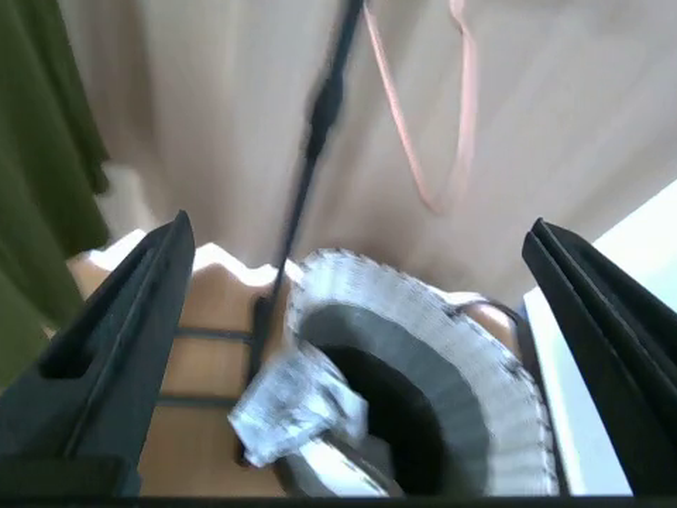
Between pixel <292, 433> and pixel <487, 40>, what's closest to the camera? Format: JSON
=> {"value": "pixel <292, 433>"}
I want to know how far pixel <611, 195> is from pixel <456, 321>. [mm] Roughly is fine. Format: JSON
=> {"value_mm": 437}
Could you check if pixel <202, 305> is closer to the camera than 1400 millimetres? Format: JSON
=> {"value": true}
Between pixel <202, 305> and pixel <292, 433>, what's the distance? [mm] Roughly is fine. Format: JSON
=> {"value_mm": 538}
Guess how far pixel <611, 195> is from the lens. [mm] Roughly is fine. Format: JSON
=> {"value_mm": 905}
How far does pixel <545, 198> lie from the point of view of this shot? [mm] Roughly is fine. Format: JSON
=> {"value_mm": 938}
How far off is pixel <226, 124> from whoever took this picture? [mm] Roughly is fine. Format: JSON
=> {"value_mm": 759}
